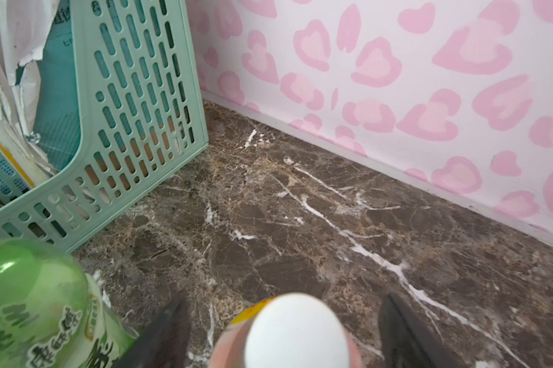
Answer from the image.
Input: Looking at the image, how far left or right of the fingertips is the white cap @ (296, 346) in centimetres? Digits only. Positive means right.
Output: 0.3
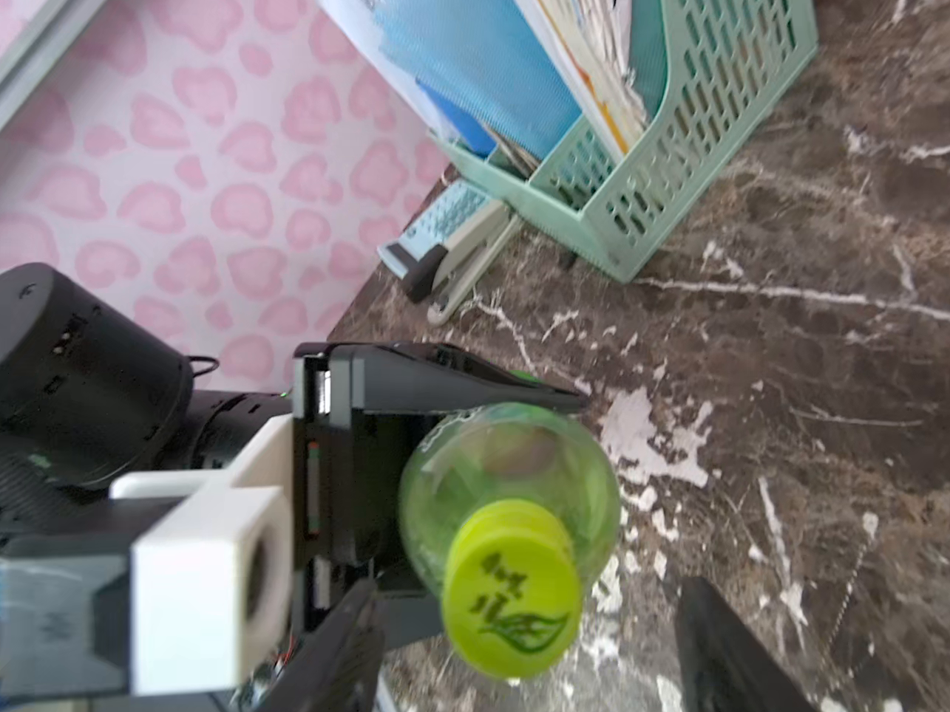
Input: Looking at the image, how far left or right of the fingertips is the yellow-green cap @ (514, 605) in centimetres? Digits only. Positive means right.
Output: -0.3
